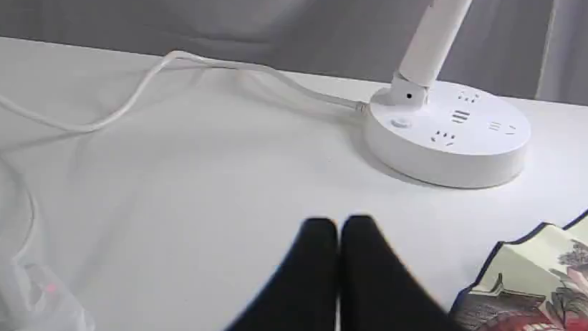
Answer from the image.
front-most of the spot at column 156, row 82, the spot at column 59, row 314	the spot at column 59, row 314
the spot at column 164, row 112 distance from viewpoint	60.7 cm
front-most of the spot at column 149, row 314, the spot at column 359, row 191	the spot at column 149, row 314
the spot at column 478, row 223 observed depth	48.9 cm
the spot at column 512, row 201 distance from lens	51.8 cm
